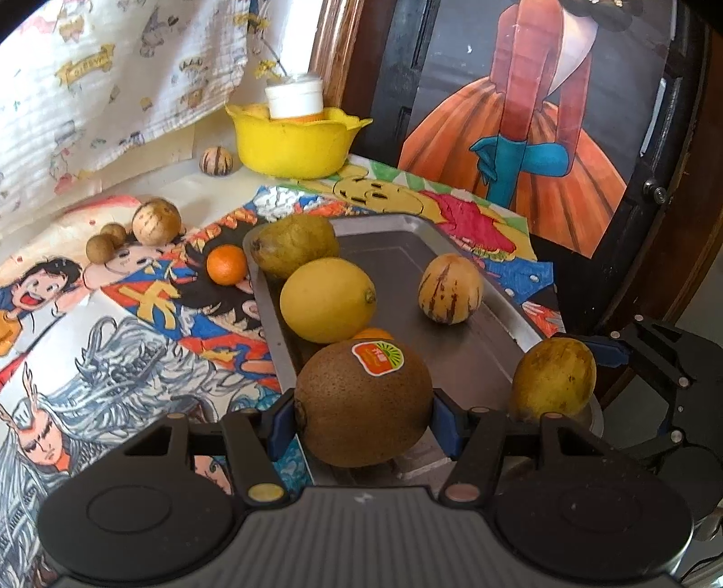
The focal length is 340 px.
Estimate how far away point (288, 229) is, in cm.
23.7
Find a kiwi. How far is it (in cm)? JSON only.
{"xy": [364, 403], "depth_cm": 12.1}
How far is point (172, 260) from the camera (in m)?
0.256
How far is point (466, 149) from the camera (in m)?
0.715
